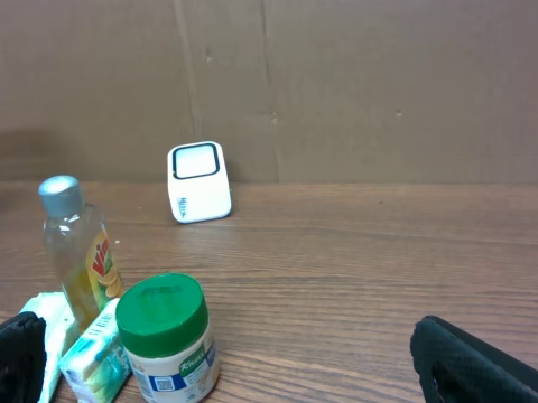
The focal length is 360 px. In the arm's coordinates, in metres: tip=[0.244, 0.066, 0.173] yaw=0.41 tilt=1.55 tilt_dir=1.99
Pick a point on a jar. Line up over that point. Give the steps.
Jar: at (161, 309)
Where the gripper would land: below the image
Gap right in the image ≈ -0.071 m
Gap up in the image ≈ 0.130 m
Image right, in the arm's axes = (cos(yaw), sin(yaw)) = (cos(0.41), sin(0.41)) = (0.917, 0.399)
Image up, in the arm's axes = (-sin(yaw), cos(yaw)) = (-0.399, 0.917)
Move = gap right * image right + gap up * image up = -0.071 * (0.917, 0.399) + 0.130 * (-0.399, 0.917) = (-0.117, 0.091) m
New position = tip + move = (0.244, 0.066) + (-0.117, 0.091) = (0.127, 0.157) m
Length of the move = sqrt((-0.117)^2 + 0.091^2) = 0.148 m
Lined up before the move (within 0.02 m)? 0.148 >= 0.02, so no
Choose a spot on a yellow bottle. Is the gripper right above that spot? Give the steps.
Yellow bottle: at (80, 252)
Where the gripper would land: below the image
Gap right in the image ≈ -0.149 m
Gap up in the image ≈ 0.185 m
Image right, in the arm's axes = (cos(yaw), sin(yaw)) = (cos(0.41), sin(0.41)) = (0.917, 0.399)
Image up, in the arm's axes = (-sin(yaw), cos(yaw)) = (-0.399, 0.917)
Move = gap right * image right + gap up * image up = -0.149 * (0.917, 0.399) + 0.185 * (-0.399, 0.917) = (-0.210, 0.110) m
New position = tip + move = (0.244, 0.066) + (-0.210, 0.110) = (0.034, 0.176) m
Length of the move = sqrt((-0.210)^2 + 0.110^2) = 0.237 m
Lined up (within 0.02 m)? 0.237 >= 0.02, so no
